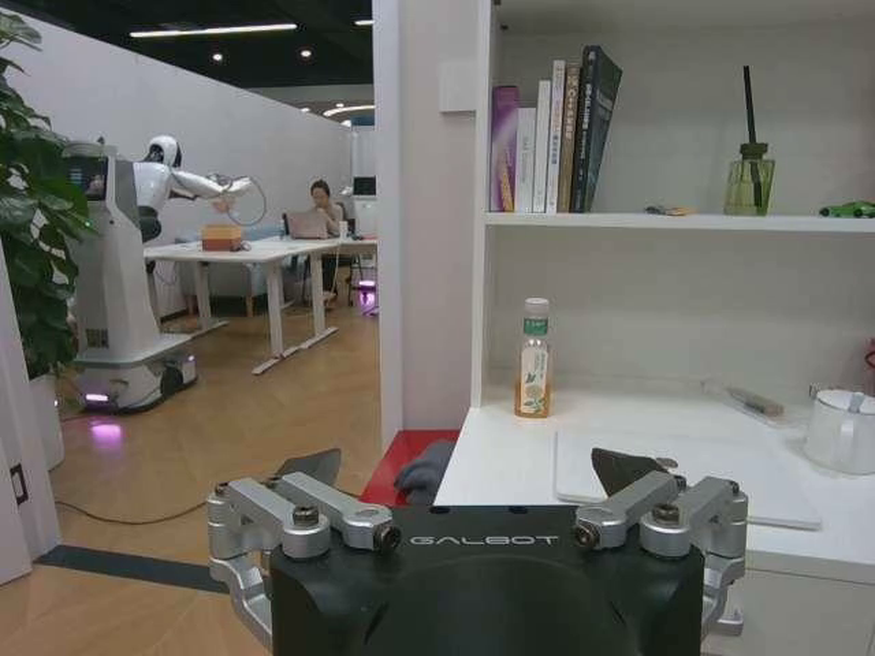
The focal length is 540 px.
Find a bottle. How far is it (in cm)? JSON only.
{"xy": [533, 386], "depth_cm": 91.4}
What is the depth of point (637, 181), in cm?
104.8
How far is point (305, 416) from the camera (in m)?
2.757
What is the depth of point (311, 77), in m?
6.077
